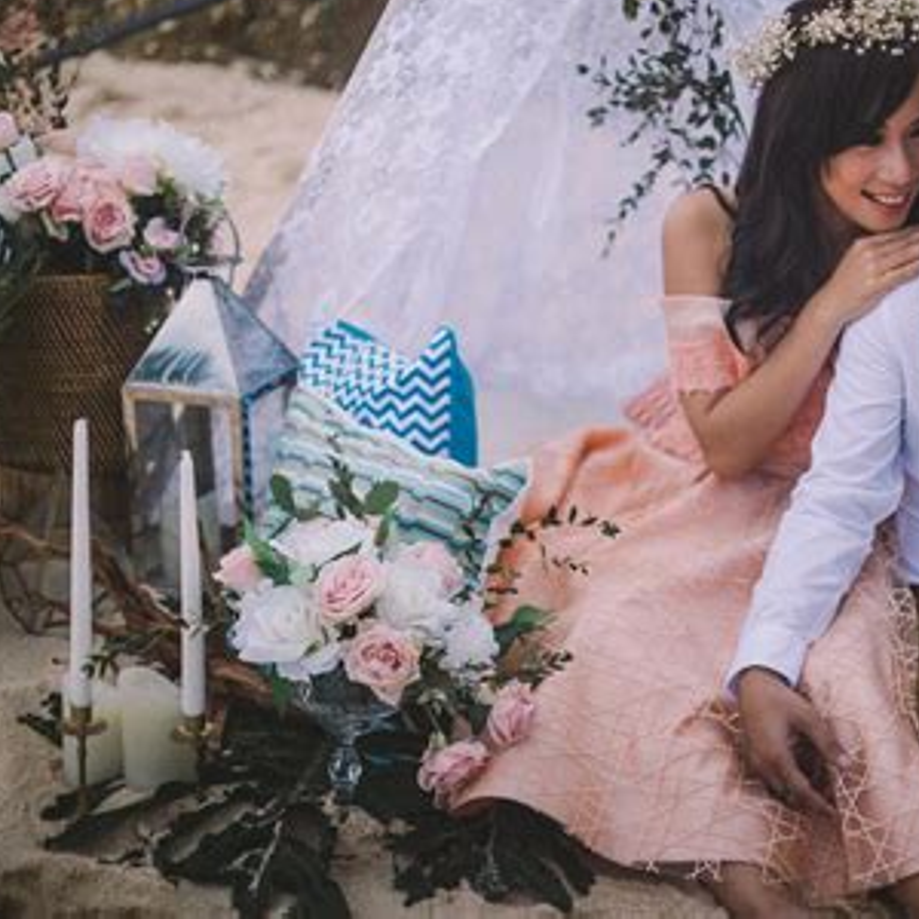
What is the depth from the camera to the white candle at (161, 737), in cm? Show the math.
Opposite edges: (143, 666), (151, 790)
Physical size parallel to the image plane ≈ 19.7 cm
Size in pixels = √((151 - 143)² + (790 - 666)²) = 124 px
Focal length ≈ 1950 px
Distance from the camera = focal length · physical size / size in pixels = 1950 · 19.7 / 124 = 309.8 cm
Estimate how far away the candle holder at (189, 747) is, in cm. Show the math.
Opposite edges: (188, 715), (192, 781)
Physical size parallel to the image plane ≈ 10.1 cm
Size in pixels = √((192 - 188)² + (781 - 715)²) = 66 px
Distance from the camera = focal length · physical size / size in pixels = 1950 · 10.1 / 66 = 298.4 cm
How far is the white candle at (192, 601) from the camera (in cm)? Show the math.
Opposite edges: (191, 451), (191, 722)
Physical size parallel to the image plane ≈ 40.3 cm
Size in pixels = 722 - 451 = 271 px
Distance from the camera = focal length · physical size / size in pixels = 1950 · 40.3 / 271 = 290.0 cm
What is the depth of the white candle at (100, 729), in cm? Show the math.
Opposite edges: (94, 680), (94, 785)
Physical size parallel to the image plane ≈ 16.7 cm
Size in pixels = 785 - 680 = 105 px
Distance from the camera = focal length · physical size / size in pixels = 1950 · 16.7 / 105 = 310.1 cm
